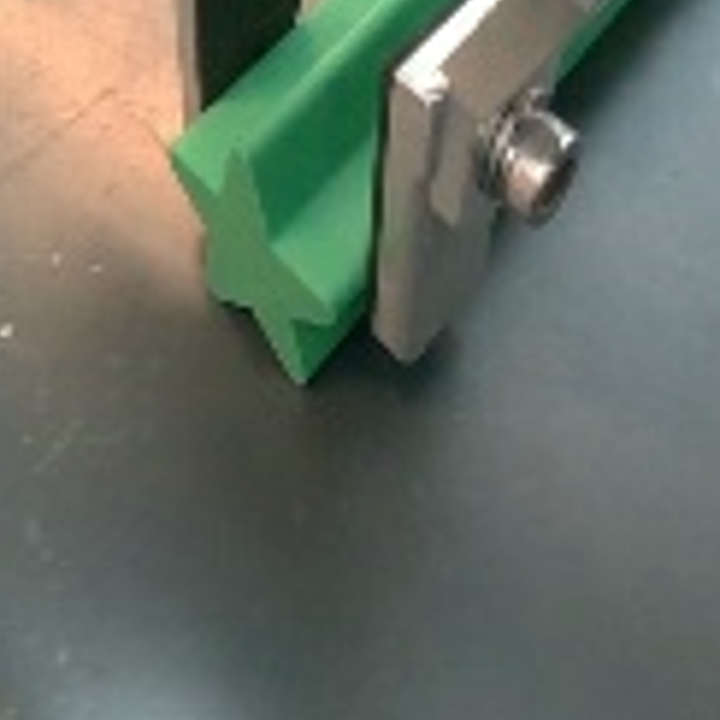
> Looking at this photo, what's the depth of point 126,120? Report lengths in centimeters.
In camera coordinates, point 126,120 has a depth of 17.1 cm.
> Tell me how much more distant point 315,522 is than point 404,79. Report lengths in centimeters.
Behind point 404,79, at a greater camera distance, sits point 315,522, by 3.2 cm.
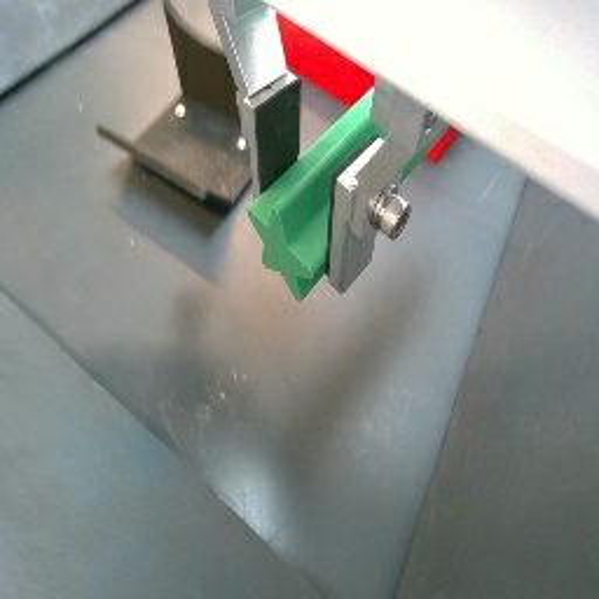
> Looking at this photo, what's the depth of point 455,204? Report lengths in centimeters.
In camera coordinates, point 455,204 has a depth of 31.0 cm.
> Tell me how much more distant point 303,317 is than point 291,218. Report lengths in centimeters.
Behind point 291,218, at a greater camera distance, sits point 303,317, by 12.8 cm.
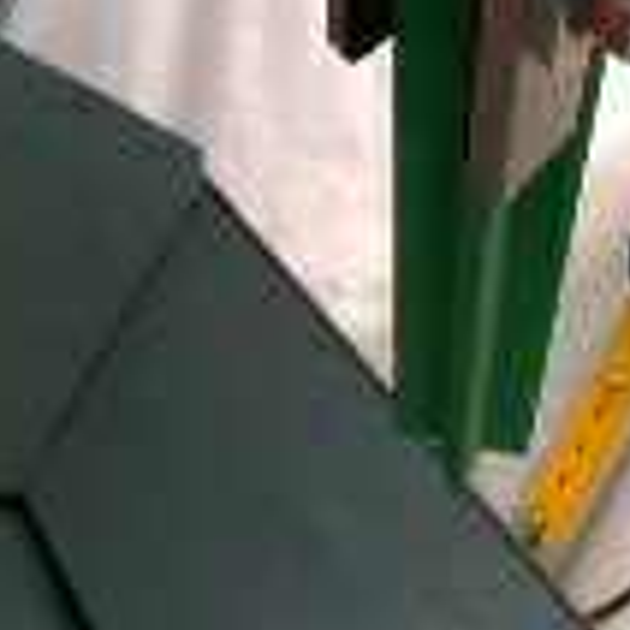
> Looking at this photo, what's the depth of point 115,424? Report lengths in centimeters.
In camera coordinates, point 115,424 has a depth of 58.2 cm.
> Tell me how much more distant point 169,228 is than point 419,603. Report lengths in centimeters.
Behind point 419,603, at a greater camera distance, sits point 169,228, by 16.4 cm.
